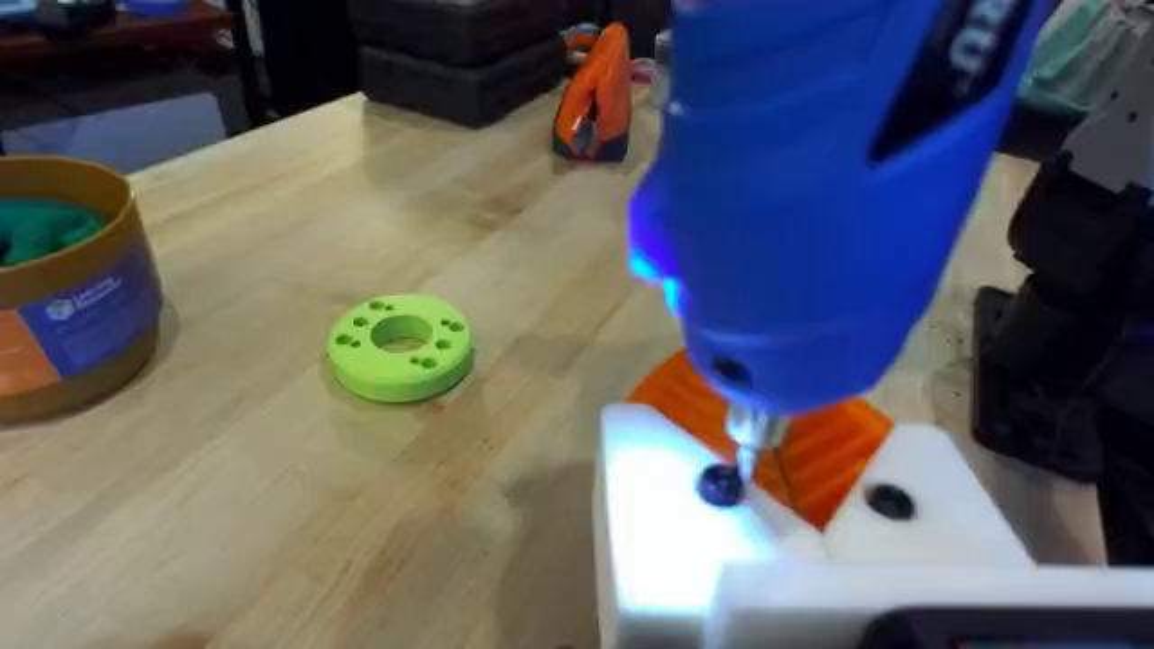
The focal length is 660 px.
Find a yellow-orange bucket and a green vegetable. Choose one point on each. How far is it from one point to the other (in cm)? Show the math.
Yellow-orange bucket: at (82, 307), depth: about 33.3 cm
Green vegetable: at (40, 229), depth: about 35.1 cm
Offset in the image plane: about 5.5 cm
Depth offset = 35.1 - 33.3 = 1.8 cm
Straight-line distance = sqrt(offset in the image plane^2 + depth offset^2) = sqrt(5.5^2 + 1.8^2) = 5.8 cm
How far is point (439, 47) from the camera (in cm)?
70.2
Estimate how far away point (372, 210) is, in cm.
57.5
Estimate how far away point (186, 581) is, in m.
0.293
